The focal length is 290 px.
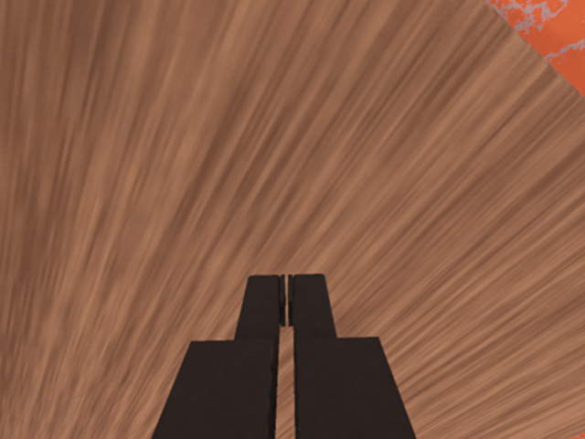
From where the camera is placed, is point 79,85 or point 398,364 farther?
point 398,364

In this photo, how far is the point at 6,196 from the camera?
139 millimetres

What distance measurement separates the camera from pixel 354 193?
0.469 feet

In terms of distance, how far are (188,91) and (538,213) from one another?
18.1 cm

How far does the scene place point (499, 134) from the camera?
13.0 cm

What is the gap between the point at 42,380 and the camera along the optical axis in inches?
8.56

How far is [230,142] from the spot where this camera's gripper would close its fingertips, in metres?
0.07

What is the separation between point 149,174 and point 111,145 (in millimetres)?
19

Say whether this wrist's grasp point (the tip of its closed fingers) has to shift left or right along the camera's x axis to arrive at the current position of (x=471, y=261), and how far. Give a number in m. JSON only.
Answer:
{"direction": "right", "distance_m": 0.106}

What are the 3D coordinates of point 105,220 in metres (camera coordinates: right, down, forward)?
(-0.095, 0.001, 0.147)

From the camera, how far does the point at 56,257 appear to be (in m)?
0.16

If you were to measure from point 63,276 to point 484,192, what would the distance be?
0.760ft

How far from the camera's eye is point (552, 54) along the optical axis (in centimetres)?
78.4

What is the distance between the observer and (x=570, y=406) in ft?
0.85

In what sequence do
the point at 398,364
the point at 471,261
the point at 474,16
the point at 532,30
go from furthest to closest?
the point at 532,30, the point at 398,364, the point at 471,261, the point at 474,16

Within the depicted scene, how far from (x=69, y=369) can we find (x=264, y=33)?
255 millimetres

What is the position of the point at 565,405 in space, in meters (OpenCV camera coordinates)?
(0.243, 0.166, 0.259)

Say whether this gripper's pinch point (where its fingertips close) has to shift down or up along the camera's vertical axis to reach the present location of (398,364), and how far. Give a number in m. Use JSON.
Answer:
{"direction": "down", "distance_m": 0.081}

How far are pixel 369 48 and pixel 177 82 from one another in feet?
0.25

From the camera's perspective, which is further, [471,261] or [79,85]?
[471,261]

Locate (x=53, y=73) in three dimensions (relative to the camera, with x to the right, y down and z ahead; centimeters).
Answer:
(-9.2, -5.6, 11.2)

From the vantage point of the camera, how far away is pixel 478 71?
116 mm

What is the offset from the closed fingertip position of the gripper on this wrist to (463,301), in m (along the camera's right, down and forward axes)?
(0.112, 0.024, 0.063)

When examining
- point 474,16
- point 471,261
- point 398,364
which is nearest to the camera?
point 474,16

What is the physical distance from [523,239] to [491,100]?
0.278 ft

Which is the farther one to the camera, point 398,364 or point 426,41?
point 398,364

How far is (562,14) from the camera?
73.8 centimetres
